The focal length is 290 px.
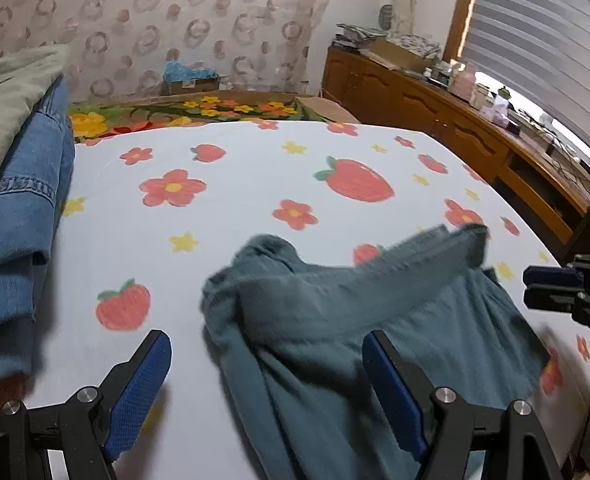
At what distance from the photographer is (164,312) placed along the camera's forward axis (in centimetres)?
14.4

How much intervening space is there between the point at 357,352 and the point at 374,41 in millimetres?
2052

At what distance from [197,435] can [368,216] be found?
204 mm

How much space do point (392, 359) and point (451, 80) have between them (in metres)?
1.883

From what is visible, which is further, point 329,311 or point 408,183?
point 408,183

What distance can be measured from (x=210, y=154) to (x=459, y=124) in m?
1.387

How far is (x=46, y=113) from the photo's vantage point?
0.439 ft

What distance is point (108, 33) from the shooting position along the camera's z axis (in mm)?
1149

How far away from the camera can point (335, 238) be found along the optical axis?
0.704ft

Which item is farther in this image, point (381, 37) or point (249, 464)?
point (381, 37)

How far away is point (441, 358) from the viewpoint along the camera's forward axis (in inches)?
5.30

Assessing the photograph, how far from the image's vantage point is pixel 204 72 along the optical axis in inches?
60.91

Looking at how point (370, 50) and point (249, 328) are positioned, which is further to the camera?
point (370, 50)

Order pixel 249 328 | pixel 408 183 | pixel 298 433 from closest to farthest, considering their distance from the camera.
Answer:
pixel 298 433
pixel 249 328
pixel 408 183

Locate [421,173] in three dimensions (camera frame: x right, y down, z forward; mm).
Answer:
(157, -83, 337)

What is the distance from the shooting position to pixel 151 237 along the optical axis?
179 mm

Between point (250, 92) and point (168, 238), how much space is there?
1292mm

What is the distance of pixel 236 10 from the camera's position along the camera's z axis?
1415 millimetres

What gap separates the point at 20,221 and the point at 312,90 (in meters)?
2.262

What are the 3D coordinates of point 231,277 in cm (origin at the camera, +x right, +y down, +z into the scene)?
(-3.1, 1.8, 14.4)

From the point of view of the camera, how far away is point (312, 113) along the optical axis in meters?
1.186

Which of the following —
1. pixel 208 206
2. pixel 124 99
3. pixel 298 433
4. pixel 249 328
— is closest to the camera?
pixel 298 433

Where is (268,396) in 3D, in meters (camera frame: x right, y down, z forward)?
(-0.010, 0.065, 0.111)
